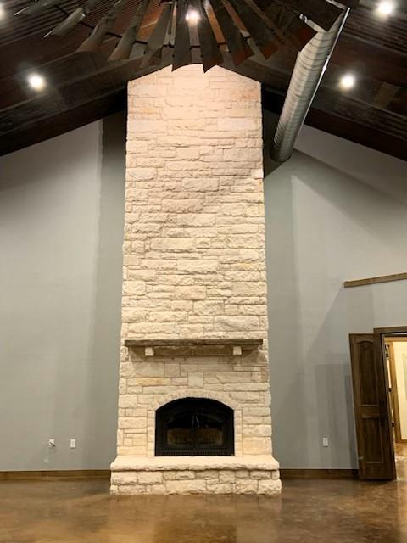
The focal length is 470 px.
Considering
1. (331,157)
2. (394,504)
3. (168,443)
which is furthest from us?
(331,157)

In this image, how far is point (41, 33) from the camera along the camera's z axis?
4902 mm

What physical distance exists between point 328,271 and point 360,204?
1130 millimetres

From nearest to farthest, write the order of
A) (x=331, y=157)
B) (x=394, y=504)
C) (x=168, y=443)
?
(x=394, y=504), (x=168, y=443), (x=331, y=157)

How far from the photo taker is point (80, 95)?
6.16 meters

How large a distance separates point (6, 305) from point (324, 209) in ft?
15.4

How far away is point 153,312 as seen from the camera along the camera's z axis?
5.78m

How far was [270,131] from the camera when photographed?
7.12 metres

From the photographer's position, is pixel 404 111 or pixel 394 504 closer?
pixel 394 504

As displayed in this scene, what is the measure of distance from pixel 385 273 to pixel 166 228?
3133 mm

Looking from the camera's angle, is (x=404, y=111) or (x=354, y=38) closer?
(x=354, y=38)

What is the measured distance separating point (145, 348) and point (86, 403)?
4.46 ft

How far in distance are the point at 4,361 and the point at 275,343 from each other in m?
3.66

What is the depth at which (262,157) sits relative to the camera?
6.38 metres

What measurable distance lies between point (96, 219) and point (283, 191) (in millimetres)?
2744

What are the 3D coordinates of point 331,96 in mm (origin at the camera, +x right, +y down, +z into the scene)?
(1644, -2241, 6047)

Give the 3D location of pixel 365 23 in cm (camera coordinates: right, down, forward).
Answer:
(160, -245, 468)

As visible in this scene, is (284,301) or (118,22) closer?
(118,22)

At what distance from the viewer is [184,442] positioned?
222 inches

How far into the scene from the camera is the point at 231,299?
5840 mm

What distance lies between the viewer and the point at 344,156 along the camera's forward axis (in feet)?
23.0

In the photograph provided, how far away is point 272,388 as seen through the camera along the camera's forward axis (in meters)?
6.38

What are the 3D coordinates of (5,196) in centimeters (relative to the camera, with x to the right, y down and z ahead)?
(-284, -108, 677)
